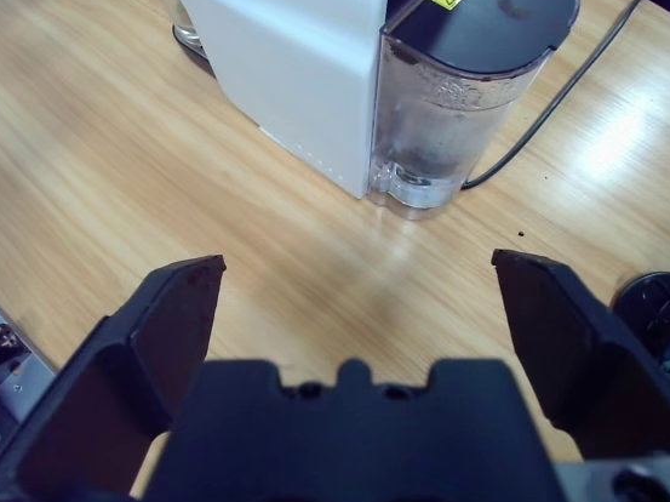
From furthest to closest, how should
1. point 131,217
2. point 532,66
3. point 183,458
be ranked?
point 131,217, point 532,66, point 183,458

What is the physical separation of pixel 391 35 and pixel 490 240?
0.658 feet

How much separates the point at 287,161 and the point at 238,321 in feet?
0.506

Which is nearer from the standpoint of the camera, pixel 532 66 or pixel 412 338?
pixel 532 66

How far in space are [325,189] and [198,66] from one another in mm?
192

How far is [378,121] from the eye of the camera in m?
0.231

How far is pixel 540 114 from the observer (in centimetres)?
35.5

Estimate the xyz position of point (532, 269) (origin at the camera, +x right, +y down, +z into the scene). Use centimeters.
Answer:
(5.4, 0.5, 9.6)

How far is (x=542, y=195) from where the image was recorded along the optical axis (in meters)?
0.327

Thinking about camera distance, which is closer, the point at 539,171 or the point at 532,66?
the point at 532,66

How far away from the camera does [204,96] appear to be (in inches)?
14.71

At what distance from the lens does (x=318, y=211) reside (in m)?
0.329

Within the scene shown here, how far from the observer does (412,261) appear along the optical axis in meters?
0.311

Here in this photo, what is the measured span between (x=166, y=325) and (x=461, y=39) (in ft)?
0.576

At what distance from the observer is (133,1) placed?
41.9 centimetres

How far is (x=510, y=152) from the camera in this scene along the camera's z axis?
0.339 meters

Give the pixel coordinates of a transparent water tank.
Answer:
(453,113)

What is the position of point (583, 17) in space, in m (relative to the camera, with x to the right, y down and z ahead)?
(0.275, -0.259, 0.396)
